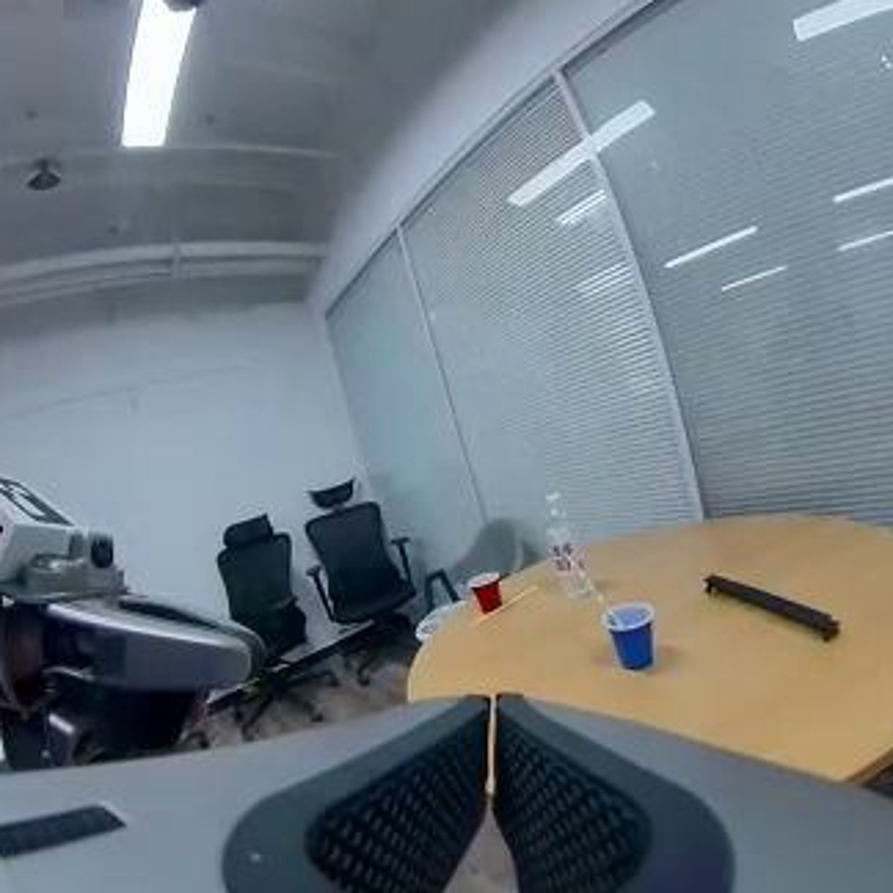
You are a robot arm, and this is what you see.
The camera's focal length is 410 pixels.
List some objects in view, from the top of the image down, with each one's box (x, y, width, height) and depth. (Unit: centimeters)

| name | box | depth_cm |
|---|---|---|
| clear plastic bottle | [546, 493, 44, 105] | 86.0 |
| black office chair | [306, 502, 110, 184] | 263.1 |
| black office chair | [218, 515, 118, 218] | 229.9 |
| gray chair | [424, 518, 116, 94] | 181.0 |
| blue paper cup | [604, 604, 49, 66] | 54.6 |

